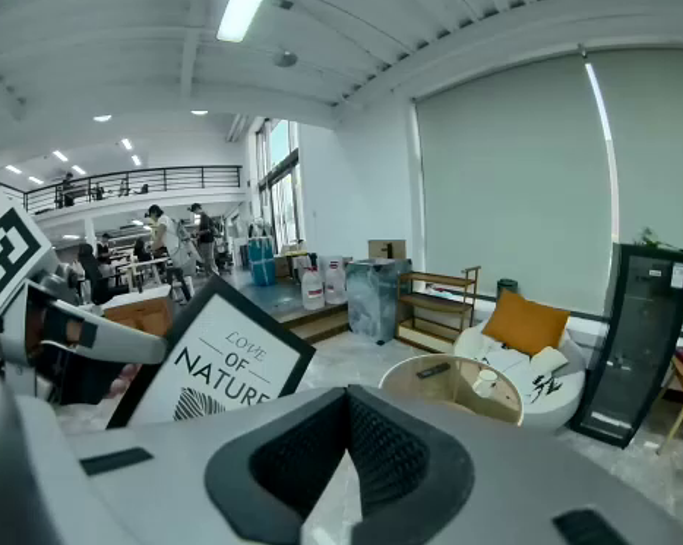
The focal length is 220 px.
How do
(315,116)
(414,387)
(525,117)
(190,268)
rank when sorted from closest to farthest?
(414,387), (525,117), (190,268), (315,116)

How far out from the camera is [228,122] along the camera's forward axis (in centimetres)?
591.5

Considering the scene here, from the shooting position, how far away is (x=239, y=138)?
632.0cm

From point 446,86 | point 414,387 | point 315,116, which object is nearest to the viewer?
point 414,387

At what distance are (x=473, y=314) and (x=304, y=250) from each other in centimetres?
329.6

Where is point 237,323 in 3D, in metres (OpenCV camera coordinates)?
(-0.113, 0.055, 0.224)

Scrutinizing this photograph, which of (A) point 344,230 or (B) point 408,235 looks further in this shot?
(A) point 344,230

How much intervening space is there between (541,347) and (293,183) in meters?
4.91

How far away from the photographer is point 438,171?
2024 mm

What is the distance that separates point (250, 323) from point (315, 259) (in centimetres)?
289.6

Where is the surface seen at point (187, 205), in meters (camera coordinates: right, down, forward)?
(-4.692, -2.072, 5.892)

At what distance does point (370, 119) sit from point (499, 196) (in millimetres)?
1708

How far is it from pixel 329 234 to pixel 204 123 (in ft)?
20.31

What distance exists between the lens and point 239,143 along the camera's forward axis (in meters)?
6.41

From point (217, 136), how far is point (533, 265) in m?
8.33

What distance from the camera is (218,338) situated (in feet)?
0.68

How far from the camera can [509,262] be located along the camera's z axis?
1.62 m

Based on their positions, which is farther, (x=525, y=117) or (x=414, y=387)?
(x=525, y=117)

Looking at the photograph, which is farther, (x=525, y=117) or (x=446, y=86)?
(x=446, y=86)

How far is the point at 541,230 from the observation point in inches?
53.73

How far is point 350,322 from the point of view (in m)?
2.42

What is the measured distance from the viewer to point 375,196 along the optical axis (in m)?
2.52

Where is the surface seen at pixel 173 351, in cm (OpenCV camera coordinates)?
(-16.1, 7.3, 17.5)
